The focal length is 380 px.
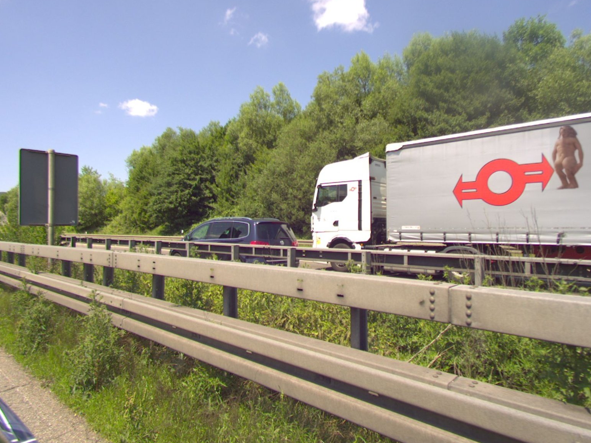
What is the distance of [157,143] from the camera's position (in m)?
57.4

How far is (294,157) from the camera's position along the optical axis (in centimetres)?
3161

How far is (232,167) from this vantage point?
41676 millimetres

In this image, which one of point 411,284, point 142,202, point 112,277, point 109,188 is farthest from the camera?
point 109,188

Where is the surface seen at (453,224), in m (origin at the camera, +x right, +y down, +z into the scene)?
(4.23, 0.09, 10.22)

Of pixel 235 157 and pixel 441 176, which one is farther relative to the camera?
pixel 235 157

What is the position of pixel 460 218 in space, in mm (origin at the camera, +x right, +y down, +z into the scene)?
(4392, -77, 10111)

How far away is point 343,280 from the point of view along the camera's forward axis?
420 inches

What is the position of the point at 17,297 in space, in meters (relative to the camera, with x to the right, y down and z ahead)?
(-4.96, 1.31, 6.92)

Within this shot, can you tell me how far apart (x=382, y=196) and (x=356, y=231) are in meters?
1.41

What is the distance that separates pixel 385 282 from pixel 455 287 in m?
1.80

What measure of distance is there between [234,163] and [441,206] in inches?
1232

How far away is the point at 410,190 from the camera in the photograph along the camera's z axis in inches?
437

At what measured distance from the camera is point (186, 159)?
141 ft

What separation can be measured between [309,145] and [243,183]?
36.9ft

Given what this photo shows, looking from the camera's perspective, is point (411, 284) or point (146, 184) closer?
point (411, 284)

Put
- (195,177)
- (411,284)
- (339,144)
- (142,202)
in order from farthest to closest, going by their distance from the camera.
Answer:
(142,202) → (195,177) → (339,144) → (411,284)

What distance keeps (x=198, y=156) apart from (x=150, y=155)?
69.2ft

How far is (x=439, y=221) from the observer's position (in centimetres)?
1285

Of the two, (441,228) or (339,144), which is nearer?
(441,228)

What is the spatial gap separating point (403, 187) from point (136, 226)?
48119 millimetres

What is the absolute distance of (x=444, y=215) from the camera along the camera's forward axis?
1286 centimetres

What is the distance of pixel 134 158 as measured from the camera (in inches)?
2622
